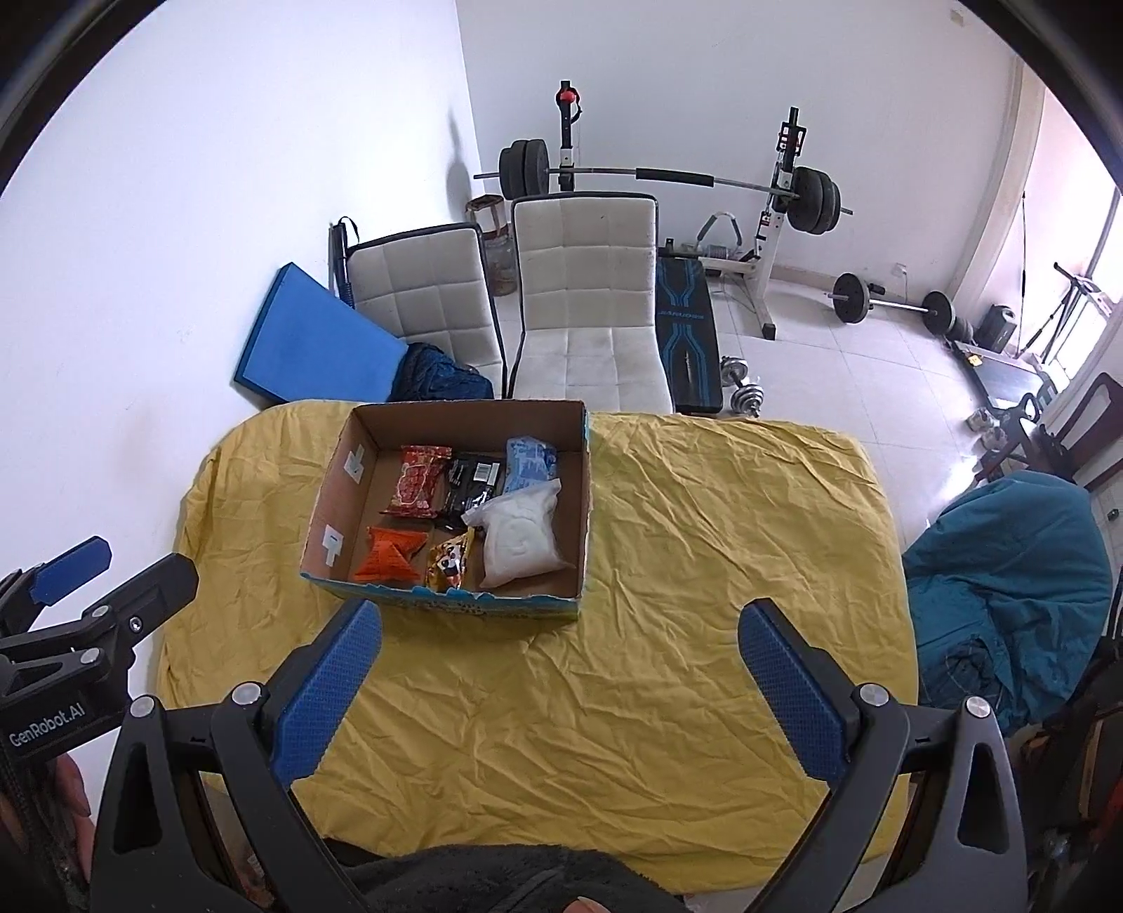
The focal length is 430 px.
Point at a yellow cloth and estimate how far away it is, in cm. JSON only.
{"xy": [622, 730], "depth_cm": 41.9}
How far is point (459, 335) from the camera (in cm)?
109.8
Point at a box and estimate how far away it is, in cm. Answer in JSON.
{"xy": [364, 467], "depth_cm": 58.6}
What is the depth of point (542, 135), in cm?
158.6
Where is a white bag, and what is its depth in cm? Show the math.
Pixel: (520, 546)
Endpoints: (509, 494), (532, 575)
Span in the image = √((532 - 509)² + (575 - 494)²) = 84 px
Real span ≈ 9.9 cm
Depth = focal length · real span / span in the image = 430 · 9.9 / 84 = 50.7 cm
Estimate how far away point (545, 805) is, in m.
0.38
